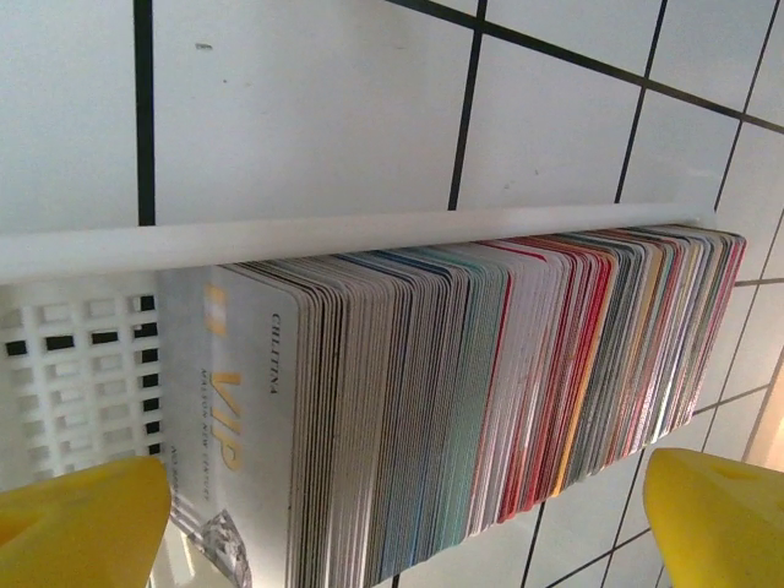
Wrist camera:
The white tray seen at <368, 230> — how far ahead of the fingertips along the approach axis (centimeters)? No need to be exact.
4
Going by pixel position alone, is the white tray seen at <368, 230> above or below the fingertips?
Above.
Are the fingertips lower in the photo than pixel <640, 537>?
No.
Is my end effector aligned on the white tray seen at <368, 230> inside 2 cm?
No.
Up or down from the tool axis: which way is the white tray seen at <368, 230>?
up
